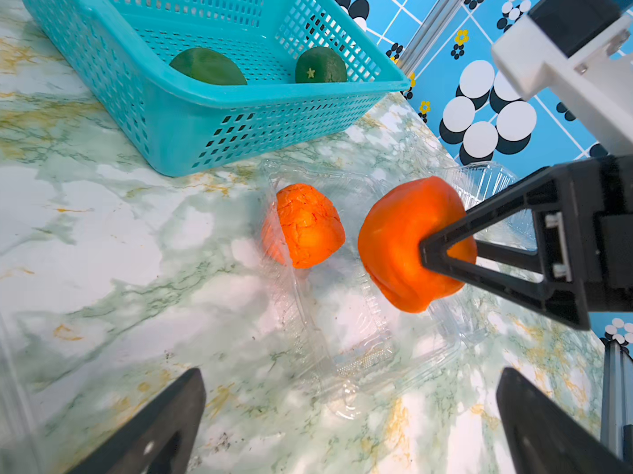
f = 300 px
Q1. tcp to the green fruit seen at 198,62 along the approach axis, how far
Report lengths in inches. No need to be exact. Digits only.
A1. 8

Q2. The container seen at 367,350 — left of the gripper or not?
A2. No.

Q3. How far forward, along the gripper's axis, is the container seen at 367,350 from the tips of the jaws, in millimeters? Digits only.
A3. 113

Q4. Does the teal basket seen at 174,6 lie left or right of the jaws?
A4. left

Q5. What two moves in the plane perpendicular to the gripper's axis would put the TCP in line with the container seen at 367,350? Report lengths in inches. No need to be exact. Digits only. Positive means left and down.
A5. [-1, 5]

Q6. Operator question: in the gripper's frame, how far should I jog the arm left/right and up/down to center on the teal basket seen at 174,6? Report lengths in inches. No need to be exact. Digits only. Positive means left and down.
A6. [8, -5]

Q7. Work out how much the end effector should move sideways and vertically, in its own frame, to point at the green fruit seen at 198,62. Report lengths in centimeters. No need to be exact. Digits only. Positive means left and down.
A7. [12, -8]

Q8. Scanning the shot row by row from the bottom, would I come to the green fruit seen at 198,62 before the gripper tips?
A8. No.

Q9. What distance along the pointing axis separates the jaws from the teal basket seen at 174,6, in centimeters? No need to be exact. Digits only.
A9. 35

